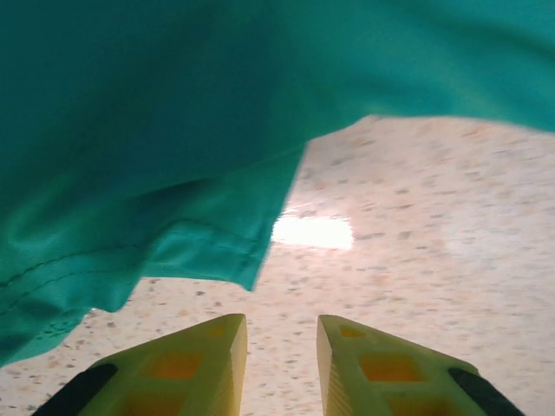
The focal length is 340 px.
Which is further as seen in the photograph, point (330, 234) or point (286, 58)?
point (330, 234)

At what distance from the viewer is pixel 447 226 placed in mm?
142

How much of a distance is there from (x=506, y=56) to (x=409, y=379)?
3.96 inches

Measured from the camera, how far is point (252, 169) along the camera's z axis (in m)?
0.104

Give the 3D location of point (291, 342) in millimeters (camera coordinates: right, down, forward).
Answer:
(7, 62, 155)

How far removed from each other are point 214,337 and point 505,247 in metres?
0.147

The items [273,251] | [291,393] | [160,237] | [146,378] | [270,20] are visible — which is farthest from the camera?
[291,393]

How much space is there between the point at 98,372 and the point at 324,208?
0.084 meters

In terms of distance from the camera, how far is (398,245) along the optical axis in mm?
141

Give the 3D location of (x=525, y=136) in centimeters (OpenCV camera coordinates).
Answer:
(9.5, -2.7, 12.8)

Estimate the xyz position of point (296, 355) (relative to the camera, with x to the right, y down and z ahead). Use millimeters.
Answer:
(9, 71, 161)

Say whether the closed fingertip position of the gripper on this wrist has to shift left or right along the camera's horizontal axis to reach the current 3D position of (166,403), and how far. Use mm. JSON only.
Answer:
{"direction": "left", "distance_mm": 21}

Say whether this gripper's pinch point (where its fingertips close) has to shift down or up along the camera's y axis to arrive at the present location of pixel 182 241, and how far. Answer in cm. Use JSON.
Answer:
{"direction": "up", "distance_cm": 2.3}

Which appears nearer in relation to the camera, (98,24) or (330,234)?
(98,24)

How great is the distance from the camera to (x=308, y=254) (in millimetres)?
131

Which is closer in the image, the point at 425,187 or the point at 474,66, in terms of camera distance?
the point at 474,66

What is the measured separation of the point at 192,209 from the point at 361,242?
0.068 meters

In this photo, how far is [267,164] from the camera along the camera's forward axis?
4.14 inches

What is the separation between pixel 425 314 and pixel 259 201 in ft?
0.372

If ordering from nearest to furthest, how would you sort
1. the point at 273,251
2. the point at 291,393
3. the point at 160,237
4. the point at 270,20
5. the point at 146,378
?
the point at 146,378, the point at 270,20, the point at 160,237, the point at 273,251, the point at 291,393

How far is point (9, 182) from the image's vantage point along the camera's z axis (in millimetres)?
90

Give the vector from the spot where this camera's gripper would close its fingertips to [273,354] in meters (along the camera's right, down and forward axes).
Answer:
(-0.003, 0.034, 0.063)

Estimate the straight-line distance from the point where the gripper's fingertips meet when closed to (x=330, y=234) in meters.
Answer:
0.047

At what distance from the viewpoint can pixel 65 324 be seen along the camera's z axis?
11.4 cm

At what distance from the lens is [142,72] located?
0.085 meters

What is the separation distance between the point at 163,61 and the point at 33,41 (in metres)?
0.029

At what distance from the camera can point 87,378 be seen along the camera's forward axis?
0.060 m
